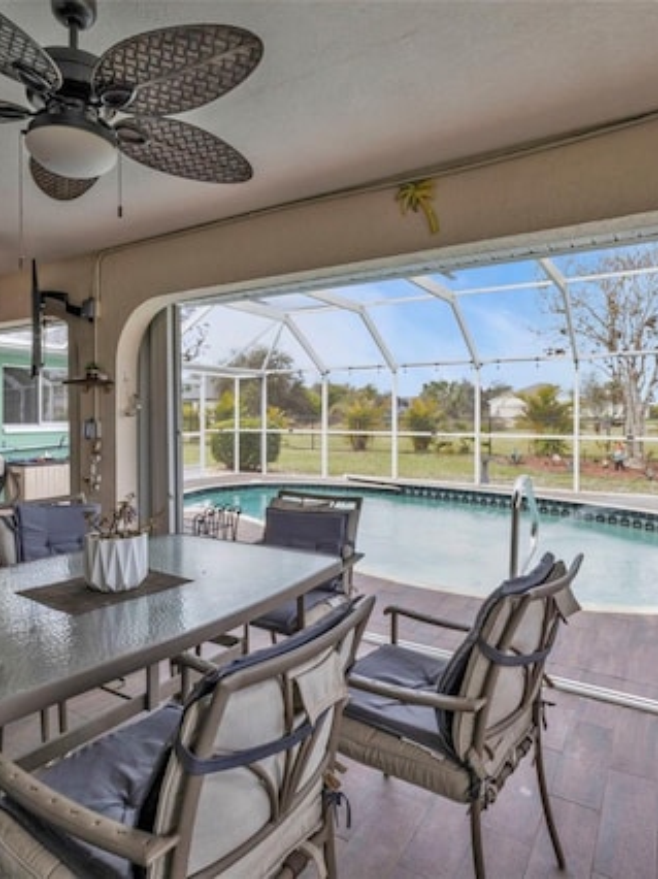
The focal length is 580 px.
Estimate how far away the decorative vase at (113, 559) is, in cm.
196.9
